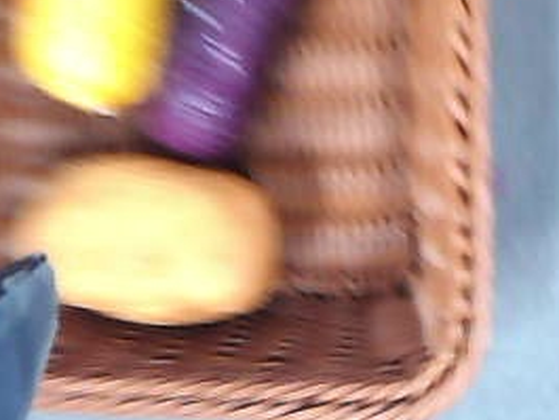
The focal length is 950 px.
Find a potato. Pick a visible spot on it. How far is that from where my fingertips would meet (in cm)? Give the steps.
Where the fingertips would meet: at (401, 282), depth ≈ 13.4 cm
Potato: at (155, 239), depth ≈ 30.5 cm
Ahead = object depth - fingertip depth = 30.5 - 13.4 = 17.1 cm
Right of the fingertips ≈ -7.9 cm
Down from the fingertips ≈ 1.9 cm
Total distance = √(ahead² + right² + down²) = √(17.1² + (-7.9)² + 1.9²) = 18.9 cm
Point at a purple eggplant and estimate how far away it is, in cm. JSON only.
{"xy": [239, 5], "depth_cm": 32.2}
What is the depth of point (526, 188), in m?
0.35
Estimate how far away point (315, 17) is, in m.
0.36
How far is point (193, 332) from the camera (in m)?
0.33
